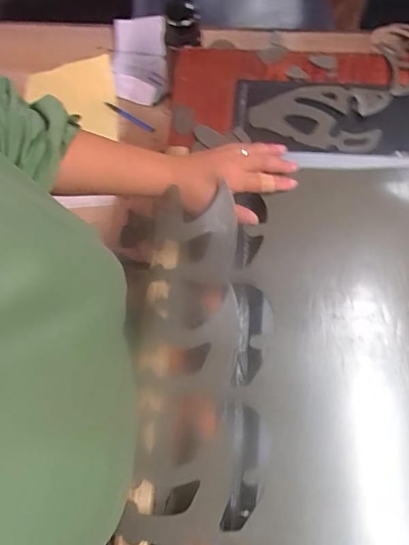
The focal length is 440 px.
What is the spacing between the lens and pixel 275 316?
0.475 metres

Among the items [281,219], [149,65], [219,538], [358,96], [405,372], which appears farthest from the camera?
[149,65]

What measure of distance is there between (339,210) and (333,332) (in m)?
0.146

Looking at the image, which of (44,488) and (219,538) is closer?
(44,488)

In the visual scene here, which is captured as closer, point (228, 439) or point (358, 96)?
point (228, 439)

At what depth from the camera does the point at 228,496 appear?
1.306 feet

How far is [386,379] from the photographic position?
445mm

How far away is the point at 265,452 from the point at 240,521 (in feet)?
0.209

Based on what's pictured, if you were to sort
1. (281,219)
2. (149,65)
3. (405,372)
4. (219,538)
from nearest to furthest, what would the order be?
(219,538)
(405,372)
(281,219)
(149,65)

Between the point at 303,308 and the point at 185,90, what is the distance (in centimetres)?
38.3

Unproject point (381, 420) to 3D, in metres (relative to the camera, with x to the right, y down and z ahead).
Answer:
(0.176, 0.147, 0.432)

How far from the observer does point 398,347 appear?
0.455 meters

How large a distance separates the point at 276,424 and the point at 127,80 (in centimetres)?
82.3

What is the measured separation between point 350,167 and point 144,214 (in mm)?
451

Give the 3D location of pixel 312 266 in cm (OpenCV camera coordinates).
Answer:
(12.2, -0.7, 48.9)

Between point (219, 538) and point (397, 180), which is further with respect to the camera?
point (397, 180)

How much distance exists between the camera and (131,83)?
965mm

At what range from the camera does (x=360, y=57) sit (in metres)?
0.655

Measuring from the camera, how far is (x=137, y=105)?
96.4 centimetres

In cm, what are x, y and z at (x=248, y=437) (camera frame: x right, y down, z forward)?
(4.3, 16.0, 42.1)

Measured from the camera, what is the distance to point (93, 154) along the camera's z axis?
487 millimetres

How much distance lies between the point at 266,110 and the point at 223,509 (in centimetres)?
50.3

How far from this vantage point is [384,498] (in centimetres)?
40.5
